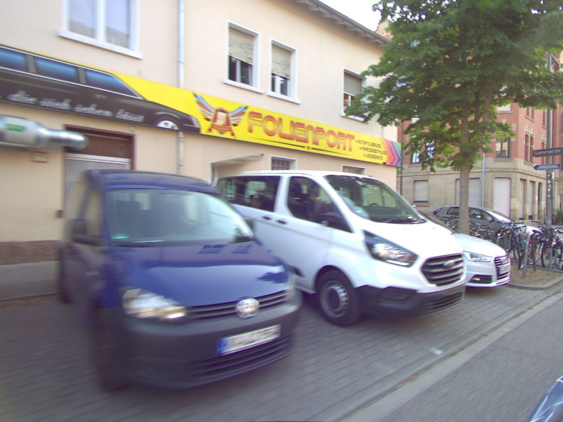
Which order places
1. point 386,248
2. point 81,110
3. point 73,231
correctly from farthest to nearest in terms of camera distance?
point 81,110 → point 386,248 → point 73,231

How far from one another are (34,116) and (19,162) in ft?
3.03

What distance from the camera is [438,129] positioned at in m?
10.2

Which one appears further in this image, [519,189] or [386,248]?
[519,189]

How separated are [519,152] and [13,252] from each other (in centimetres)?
3171

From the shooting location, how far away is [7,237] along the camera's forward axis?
6903mm

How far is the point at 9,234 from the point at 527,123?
33550 millimetres

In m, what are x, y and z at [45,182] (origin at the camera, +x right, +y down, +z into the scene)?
(-4.82, -0.56, 7.22)

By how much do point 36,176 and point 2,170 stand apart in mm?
534

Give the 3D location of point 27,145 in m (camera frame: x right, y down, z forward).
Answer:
(-4.70, -1.17, 6.55)

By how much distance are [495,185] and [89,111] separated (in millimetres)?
28756

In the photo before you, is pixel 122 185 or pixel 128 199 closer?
pixel 122 185

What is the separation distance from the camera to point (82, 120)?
7518mm

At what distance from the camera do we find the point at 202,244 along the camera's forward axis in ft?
10.8

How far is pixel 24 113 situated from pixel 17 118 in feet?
1.65

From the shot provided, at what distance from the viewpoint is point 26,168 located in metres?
6.94

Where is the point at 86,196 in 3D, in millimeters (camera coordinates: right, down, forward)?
(-2547, -186, 4627)

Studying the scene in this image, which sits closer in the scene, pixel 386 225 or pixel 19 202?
pixel 386 225

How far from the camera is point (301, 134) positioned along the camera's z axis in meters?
11.3

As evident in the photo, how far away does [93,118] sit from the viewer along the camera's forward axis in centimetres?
766

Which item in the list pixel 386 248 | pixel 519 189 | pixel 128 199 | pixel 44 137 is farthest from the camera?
pixel 519 189

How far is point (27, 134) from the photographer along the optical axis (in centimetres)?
649

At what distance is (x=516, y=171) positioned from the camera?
88.7 feet
